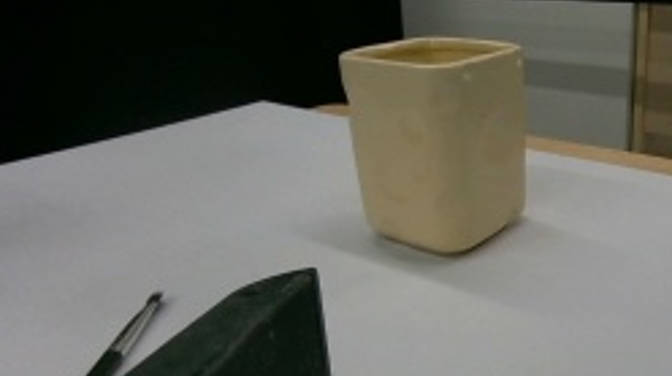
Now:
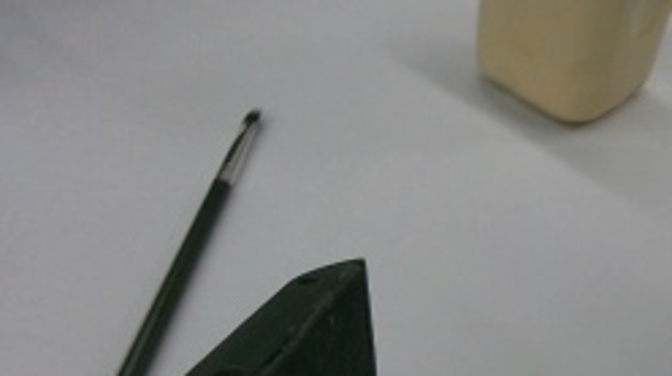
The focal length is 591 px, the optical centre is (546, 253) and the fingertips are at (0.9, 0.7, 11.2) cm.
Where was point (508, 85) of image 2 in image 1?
[394, 234]
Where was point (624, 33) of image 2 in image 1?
[476, 164]
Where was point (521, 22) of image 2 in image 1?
[388, 176]
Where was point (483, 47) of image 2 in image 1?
[369, 209]
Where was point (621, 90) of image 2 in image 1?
[494, 217]
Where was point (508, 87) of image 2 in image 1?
[395, 237]
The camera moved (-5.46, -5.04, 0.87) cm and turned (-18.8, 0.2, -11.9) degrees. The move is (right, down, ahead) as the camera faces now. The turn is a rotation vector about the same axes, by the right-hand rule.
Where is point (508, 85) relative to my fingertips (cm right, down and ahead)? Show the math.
In image 1: (394, 234)
Lens distortion: small
Without the rotation = (394, 234) rotated by (18.8, -0.2, 11.9) degrees = (409, -3)
Parallax in x = 409 - 508 = -99 px
Pixels from centre = 409 - 546 = -137 px
Depth = (focal length * move right - pixels from centre * move ahead) / parallax = (591 * (-5.46) - (-137) * 0.87) / (-99) = (-3226.86 - (-119.19)) / (-99) = -3107.67 / (-99) = 31.4 cm
Right of the camera = (x - centre x) * depth / focal length = (508 - 546) * 31.4 / 591 = -2.0 cm
Down from the camera = (y - centre y) * depth / focal length = (85 - 253) * 31.4 / 591 = -8.9 cm
From the fingertips = (right, down, depth) - fingertips = (-2.0, -8.9, 31.4) - (0.9, 0.7, 11.2) = (-2.9, -9.6, 20.2) cm
Would closing now pinch that exact spot? no
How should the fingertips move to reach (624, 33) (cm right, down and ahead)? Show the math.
In image 1: (476, 164)
Lens distortion: small
Without the rotation = (476, 164) rotated by (18.8, -0.2, 11.9) degrees = (510, -67)
Parallax in x = 510 - 624 = -114 px
Pixels from centre = 510 - 546 = -36 px
Depth = (focal length * move right - pixels from centre * move ahead) / parallax = (591 * (-5.46) - (-36) * 0.87) / (-114) = (-3226.86 - (-31.32)) / (-114) = -3195.54 / (-114) = 28.0 cm
Right of the camera = (x - centre x) * depth / focal length = (624 - 546) * 28.0 / 591 = 3.7 cm
Down from the camera = (y - centre y) * depth / focal length = (33 - 253) * 28.0 / 591 = -10.4 cm
From the fingertips = (right, down, depth) - fingertips = (3.7, -10.4, 28.0) - (0.9, 0.7, 11.2) = (2.8, -11.1, 16.8) cm
Would closing now pinch that exact spot? no
